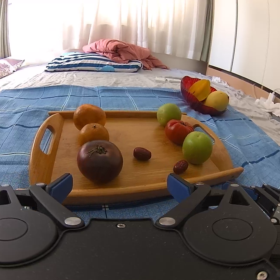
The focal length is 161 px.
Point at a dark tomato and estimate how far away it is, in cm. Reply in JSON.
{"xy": [99, 161], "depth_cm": 20.4}
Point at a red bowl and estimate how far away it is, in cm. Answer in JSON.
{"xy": [192, 99], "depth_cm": 51.3}
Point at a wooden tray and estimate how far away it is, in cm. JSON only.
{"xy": [143, 187], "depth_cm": 19.7}
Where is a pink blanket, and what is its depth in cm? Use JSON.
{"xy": [120, 50], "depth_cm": 101.5}
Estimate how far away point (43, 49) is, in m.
1.30
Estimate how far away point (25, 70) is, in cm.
111.5
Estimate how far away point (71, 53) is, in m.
1.15
